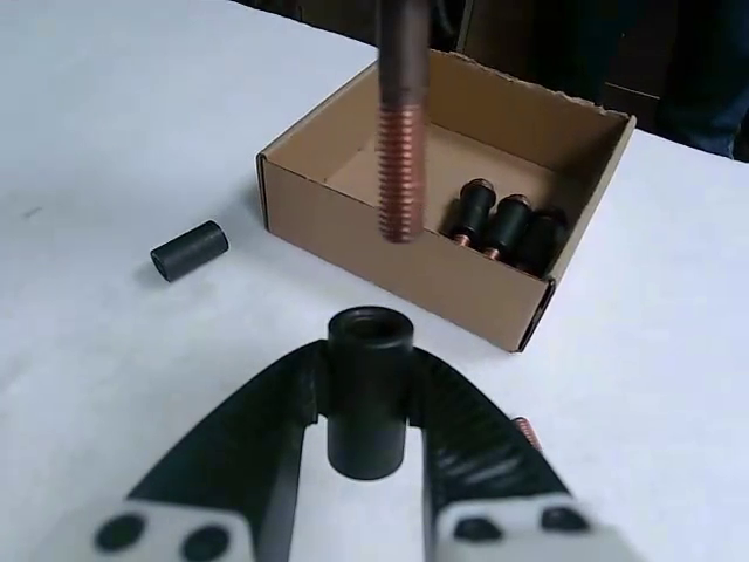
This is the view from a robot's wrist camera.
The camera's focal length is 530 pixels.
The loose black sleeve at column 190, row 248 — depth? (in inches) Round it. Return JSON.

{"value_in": 10}

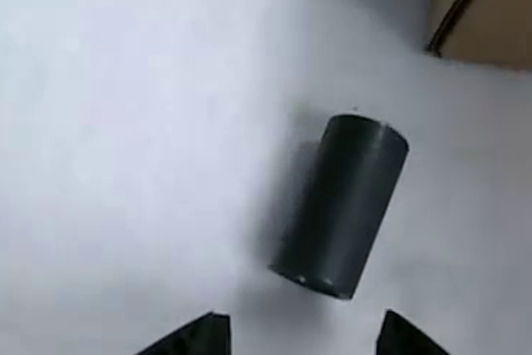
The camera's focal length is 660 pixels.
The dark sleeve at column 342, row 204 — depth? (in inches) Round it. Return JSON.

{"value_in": 6}

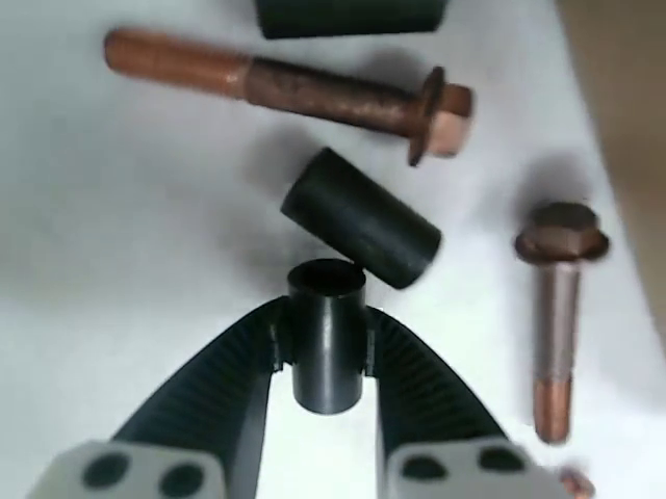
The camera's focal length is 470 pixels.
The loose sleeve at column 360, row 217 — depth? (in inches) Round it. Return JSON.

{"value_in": 4}

